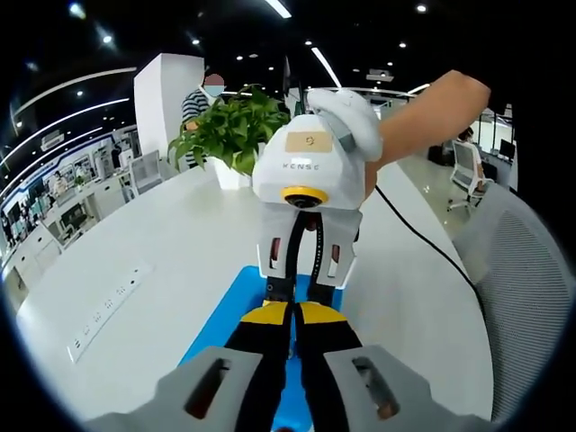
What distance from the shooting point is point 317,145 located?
9.4cm

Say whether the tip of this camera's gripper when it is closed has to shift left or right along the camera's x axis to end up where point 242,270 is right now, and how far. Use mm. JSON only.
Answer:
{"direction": "left", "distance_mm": 63}

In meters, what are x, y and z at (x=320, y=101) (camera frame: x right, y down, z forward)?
(0.018, -0.071, 0.101)

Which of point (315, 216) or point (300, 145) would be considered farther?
point (315, 216)

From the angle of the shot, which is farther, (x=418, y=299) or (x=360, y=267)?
(x=360, y=267)

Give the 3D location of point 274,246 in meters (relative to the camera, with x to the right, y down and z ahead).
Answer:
(-0.015, 0.025, 0.160)

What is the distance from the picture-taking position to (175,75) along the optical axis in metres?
2.003

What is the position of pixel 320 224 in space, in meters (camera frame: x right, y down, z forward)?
(0.024, 0.006, 0.156)

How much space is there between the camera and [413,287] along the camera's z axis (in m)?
0.225

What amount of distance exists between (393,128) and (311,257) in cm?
23.1

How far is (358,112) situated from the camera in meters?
0.091

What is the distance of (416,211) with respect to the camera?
1.345 feet

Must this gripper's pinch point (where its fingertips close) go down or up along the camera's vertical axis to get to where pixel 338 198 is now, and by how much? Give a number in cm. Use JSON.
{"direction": "up", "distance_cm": 6.9}

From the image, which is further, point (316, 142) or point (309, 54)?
point (309, 54)

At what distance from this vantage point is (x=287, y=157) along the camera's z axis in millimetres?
95

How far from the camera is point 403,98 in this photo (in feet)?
14.305

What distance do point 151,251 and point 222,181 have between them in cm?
35.7

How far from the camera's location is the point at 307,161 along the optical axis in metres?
0.093

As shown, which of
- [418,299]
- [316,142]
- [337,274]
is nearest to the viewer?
[316,142]

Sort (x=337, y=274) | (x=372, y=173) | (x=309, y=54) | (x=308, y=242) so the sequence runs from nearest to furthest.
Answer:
(x=337, y=274) < (x=372, y=173) < (x=308, y=242) < (x=309, y=54)

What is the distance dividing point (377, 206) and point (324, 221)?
35.7 cm

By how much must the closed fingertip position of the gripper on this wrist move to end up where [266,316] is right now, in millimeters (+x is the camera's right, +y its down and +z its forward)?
(-16, -8, -28)

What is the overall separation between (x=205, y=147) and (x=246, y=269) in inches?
16.17

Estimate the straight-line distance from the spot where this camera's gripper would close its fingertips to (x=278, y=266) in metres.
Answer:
0.045

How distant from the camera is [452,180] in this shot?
2.935 metres

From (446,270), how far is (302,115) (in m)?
0.327

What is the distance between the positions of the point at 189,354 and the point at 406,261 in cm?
32.9
